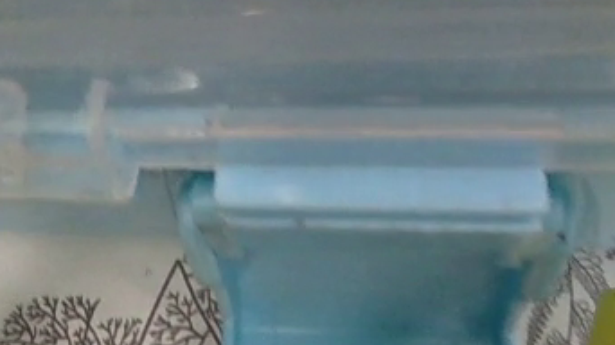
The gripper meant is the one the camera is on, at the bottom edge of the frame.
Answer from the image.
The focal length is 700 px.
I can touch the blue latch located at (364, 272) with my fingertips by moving 0.5 inches right, 0.9 inches up and 0.6 inches back.
